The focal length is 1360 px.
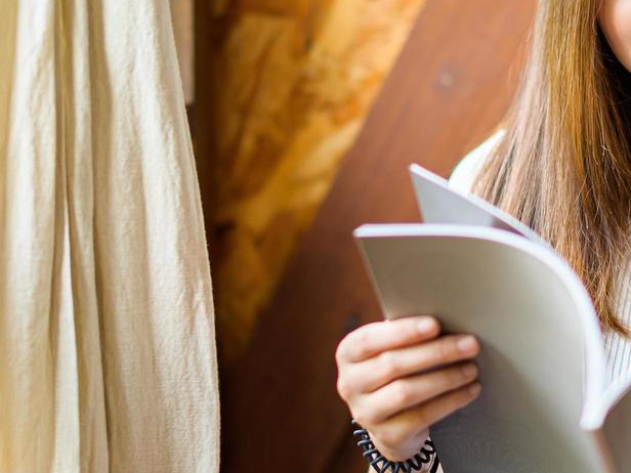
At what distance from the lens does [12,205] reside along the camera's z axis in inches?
59.9

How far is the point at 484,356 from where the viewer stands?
1025mm

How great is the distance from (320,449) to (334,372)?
14 centimetres

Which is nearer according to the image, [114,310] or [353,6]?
[114,310]

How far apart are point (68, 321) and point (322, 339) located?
719 mm

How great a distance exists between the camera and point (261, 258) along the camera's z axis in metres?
2.29

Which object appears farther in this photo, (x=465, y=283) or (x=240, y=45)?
(x=240, y=45)

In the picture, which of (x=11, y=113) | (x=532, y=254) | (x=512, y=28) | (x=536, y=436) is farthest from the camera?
(x=512, y=28)

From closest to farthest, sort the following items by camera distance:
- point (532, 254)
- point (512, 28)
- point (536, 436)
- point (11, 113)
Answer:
point (532, 254)
point (536, 436)
point (11, 113)
point (512, 28)

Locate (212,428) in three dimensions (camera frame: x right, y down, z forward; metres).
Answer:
(-0.14, 0.25, 1.81)

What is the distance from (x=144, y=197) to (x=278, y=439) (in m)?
0.69

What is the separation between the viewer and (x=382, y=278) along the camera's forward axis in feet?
3.30

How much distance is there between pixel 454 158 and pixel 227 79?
0.41 m

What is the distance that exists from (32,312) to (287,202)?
0.80 meters

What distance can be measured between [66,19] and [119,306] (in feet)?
1.17

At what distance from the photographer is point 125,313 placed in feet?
5.64

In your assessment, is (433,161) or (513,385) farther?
(433,161)

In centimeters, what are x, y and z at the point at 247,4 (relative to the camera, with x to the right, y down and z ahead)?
(-11, -38, 225)

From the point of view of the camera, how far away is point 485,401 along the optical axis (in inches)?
41.8

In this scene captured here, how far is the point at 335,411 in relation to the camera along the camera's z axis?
2.25m

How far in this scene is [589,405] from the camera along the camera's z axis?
2.65 feet

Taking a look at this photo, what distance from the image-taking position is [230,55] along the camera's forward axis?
7.42 ft

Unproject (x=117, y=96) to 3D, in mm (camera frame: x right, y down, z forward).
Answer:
(-241, -171, 1679)
